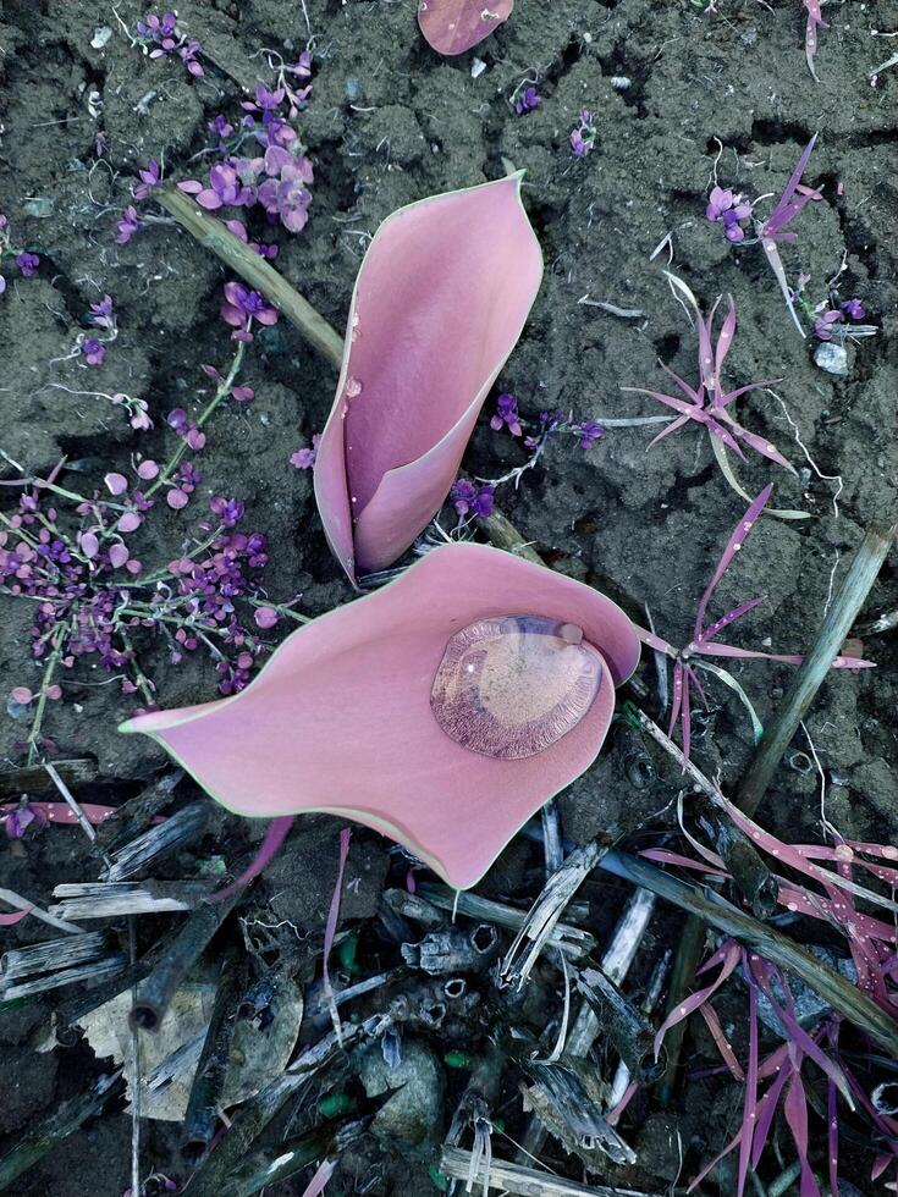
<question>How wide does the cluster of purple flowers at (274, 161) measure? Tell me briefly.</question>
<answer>About 1.6 cm.</answer>
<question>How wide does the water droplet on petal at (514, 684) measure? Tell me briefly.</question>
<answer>About 2.3 cm.</answer>
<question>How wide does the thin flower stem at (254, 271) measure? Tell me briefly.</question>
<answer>About 0.4 cm.</answer>
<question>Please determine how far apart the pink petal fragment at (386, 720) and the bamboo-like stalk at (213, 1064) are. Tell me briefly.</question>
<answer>Around 6.9 cm.</answer>
